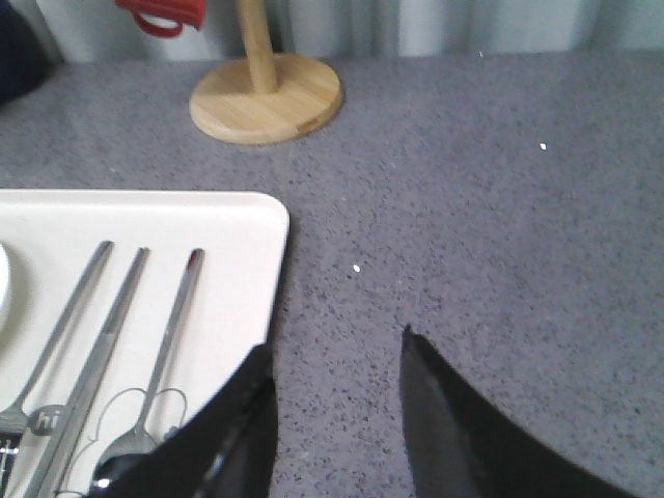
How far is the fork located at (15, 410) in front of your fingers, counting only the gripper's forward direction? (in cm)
13.0 cm
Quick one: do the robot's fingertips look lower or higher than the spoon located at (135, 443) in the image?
higher
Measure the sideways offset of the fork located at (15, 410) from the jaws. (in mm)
left 174 mm
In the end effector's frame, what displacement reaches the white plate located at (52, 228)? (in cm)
left 21.7 cm / down 6.2 cm / forward 27.2 cm
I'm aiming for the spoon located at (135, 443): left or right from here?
left
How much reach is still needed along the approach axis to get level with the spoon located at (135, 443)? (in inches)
4.3 in
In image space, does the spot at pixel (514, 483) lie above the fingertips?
no
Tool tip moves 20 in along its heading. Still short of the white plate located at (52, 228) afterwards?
no
